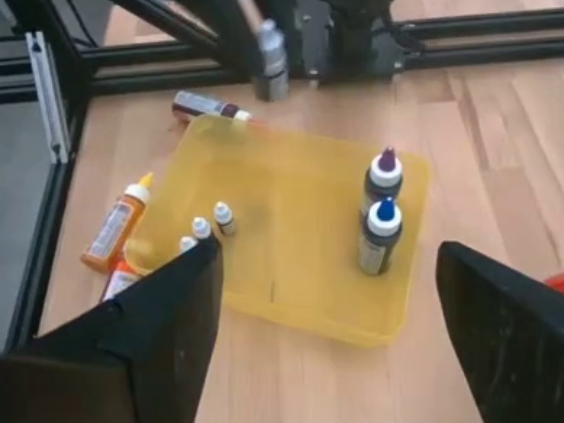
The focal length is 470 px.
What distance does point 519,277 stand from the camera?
0.281 feet

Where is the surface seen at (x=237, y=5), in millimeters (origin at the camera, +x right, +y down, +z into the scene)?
(-22, -102, 228)

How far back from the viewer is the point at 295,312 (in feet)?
1.460

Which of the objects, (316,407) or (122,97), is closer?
(316,407)

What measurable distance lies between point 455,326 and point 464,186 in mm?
454

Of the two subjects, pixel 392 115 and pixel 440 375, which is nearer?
pixel 440 375

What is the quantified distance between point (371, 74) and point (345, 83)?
3.6 cm

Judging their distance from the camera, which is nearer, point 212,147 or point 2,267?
point 212,147

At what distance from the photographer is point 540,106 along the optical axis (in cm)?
56.5

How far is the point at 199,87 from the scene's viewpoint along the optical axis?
2.020ft

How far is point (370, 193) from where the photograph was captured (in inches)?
17.40

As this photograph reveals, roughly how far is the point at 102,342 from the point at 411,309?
0.423m

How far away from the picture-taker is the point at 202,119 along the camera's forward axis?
1.721ft

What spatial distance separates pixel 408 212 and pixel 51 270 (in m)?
0.386

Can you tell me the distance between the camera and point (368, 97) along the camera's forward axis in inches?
23.24

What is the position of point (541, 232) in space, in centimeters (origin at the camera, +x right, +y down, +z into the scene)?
(26.8, 2.1, 48.2)

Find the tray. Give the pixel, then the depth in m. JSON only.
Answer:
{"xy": [305, 184], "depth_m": 0.530}

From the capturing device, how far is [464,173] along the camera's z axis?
52.5 cm
